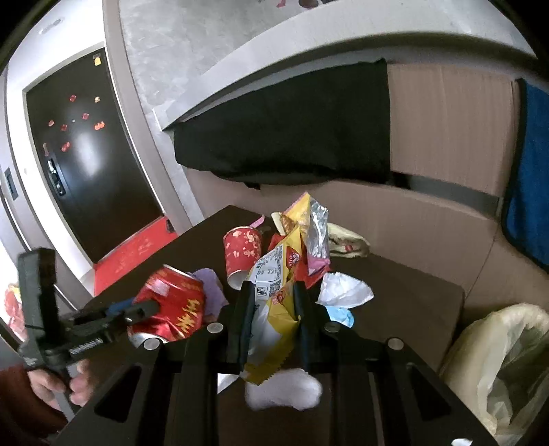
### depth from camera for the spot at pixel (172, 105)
49.2 cm, roughly.

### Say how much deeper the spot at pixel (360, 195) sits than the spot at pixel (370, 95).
It's 10.5 cm farther away.

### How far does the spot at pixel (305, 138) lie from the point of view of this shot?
Maybe 26.5 cm.

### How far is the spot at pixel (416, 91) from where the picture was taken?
Somewhere near 14.0 cm.

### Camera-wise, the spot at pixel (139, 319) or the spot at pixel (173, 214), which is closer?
the spot at pixel (139, 319)

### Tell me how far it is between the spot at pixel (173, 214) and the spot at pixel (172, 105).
49.4 cm

